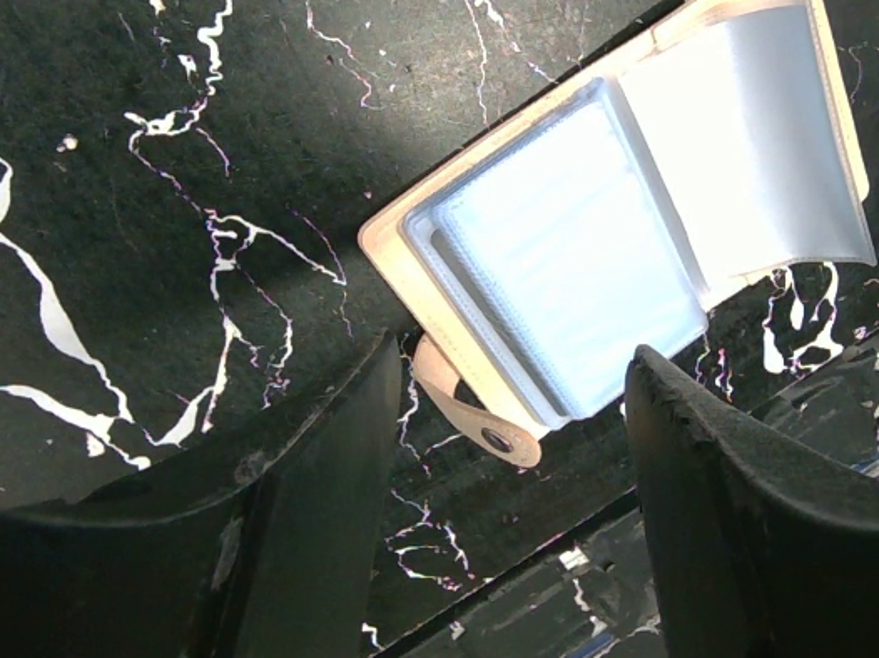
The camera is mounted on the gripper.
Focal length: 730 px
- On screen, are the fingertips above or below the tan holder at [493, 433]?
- above
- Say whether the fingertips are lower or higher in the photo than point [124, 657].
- higher
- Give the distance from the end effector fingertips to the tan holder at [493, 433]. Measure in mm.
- 61 mm
